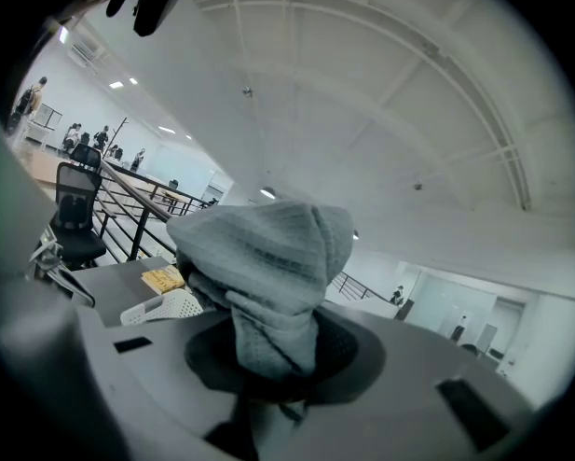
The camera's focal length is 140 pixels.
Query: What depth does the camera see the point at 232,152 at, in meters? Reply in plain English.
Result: It's roughly 3.41 meters from the lens.
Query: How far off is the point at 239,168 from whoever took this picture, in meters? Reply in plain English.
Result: The depth is 4.21 meters.
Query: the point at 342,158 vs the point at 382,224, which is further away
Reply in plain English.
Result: That's the point at 382,224.
